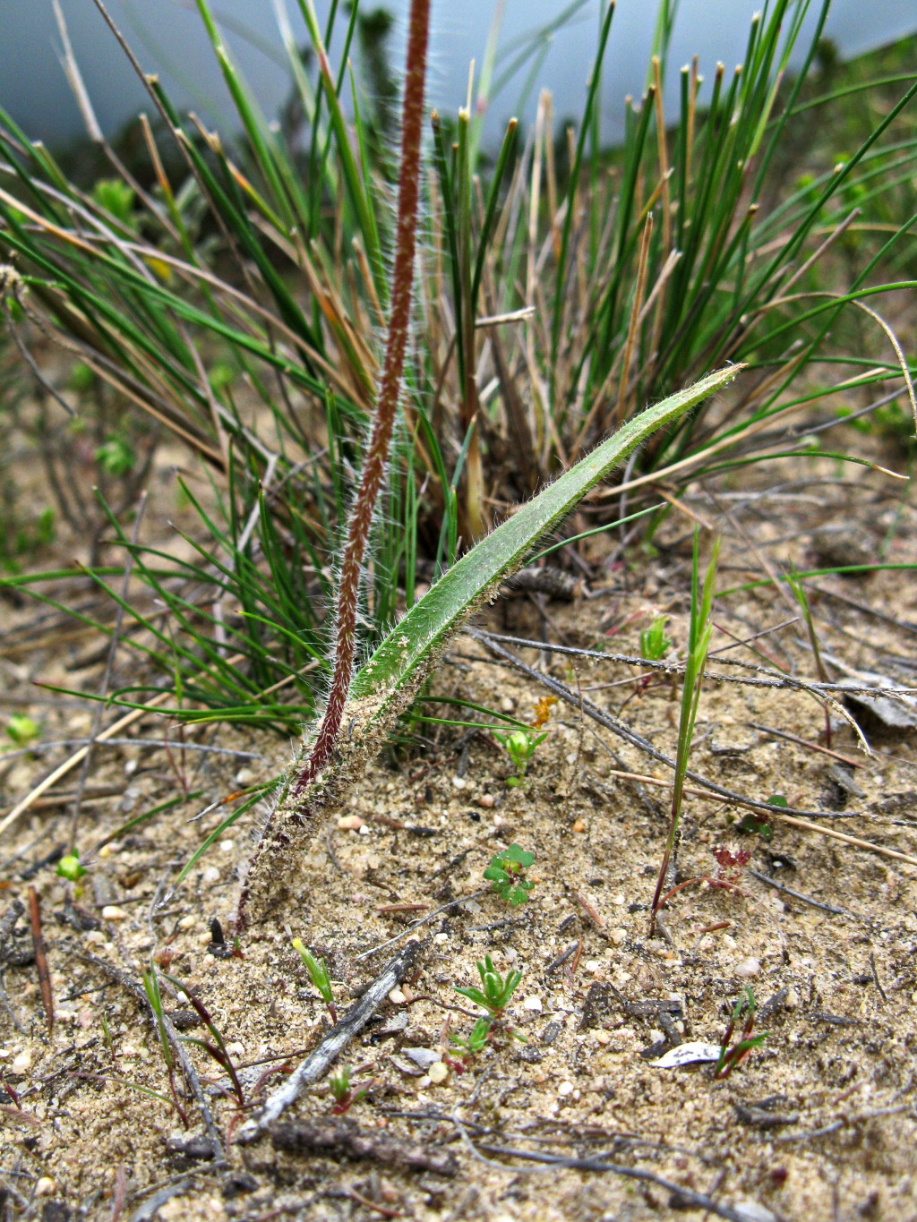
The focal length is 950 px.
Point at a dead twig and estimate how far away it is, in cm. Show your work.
Position in the image: (175, 1046)
Edges: (94, 956), (224, 1164)
Size in pixels = sqrt((224 - 94)**2 + (1164 - 956)**2) = 245 px
Actual size ~ 3.3 cm
Distance from the camera = focal length * actual size / size in pixels = 950 * 3.3 / 245 = 12.8 cm
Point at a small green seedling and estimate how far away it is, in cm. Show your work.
Position in the image: (746, 1038)
Edges: (725, 1077), (753, 994)
Size in pixels = sqrt((753 - 725)**2 + (1077 - 994)**2) = 88 px
Actual size ~ 1.1 cm
Distance from the camera = focal length * actual size / size in pixels = 950 * 1.1 / 88 = 11.9 cm
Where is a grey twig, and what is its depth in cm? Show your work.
Position in the image: (628, 730)
Edges: (466, 631), (818, 816)
Size in pixels = sqrt((818 - 466)**2 + (816 - 631)**2) = 398 px
Actual size ~ 6.6 cm
Distance from the camera = focal length * actual size / size in pixels = 950 * 6.6 / 398 = 15.8 cm
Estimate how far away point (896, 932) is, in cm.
13.3
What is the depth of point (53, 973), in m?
0.148
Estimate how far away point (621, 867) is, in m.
0.146
